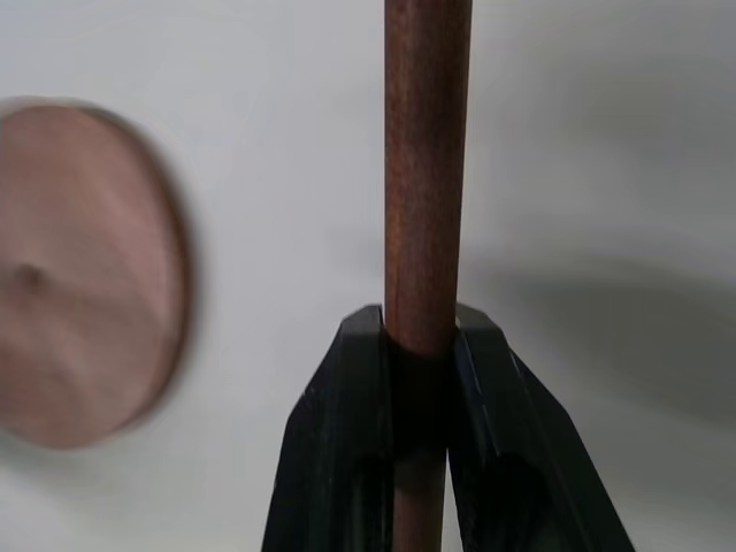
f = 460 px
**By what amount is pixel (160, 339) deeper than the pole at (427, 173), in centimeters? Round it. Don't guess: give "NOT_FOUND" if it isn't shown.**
10

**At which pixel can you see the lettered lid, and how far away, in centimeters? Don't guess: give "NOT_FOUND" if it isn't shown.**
NOT_FOUND

